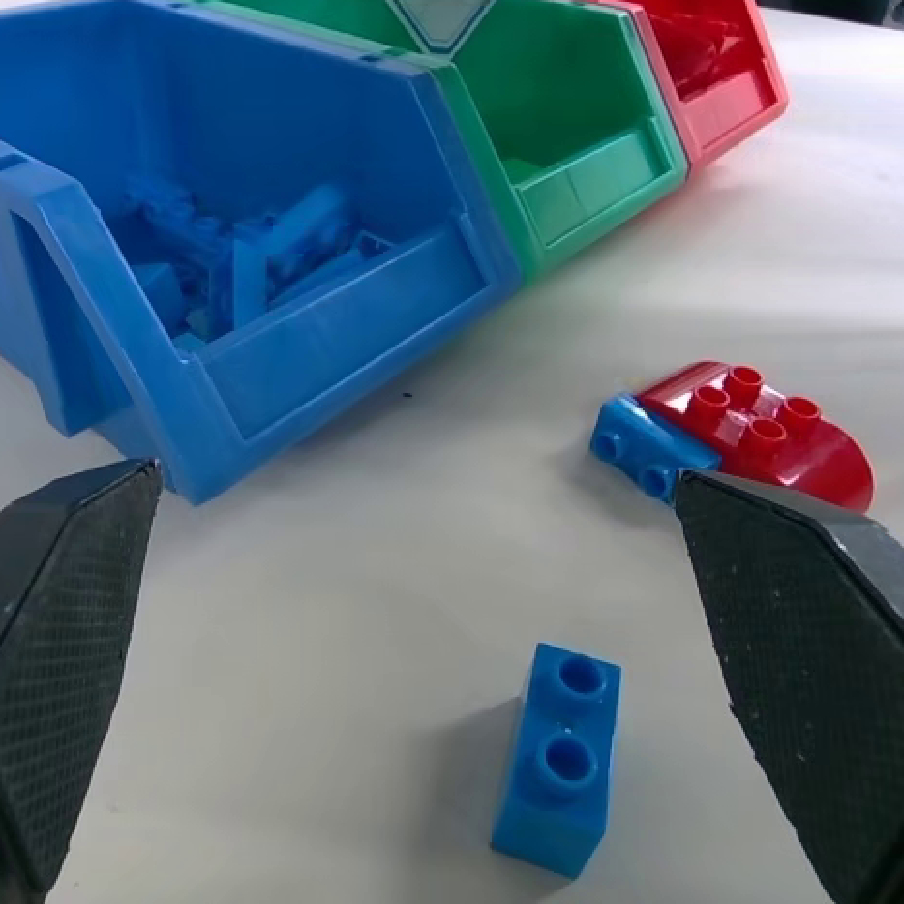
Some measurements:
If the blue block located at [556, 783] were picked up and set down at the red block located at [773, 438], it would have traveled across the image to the right.
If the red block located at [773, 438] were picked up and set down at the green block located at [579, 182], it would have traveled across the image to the left.
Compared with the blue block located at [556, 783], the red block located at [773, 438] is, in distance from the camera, farther.
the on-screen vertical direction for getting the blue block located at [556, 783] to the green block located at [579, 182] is up
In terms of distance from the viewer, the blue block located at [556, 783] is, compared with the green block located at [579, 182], closer.
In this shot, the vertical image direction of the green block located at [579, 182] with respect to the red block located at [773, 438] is up.
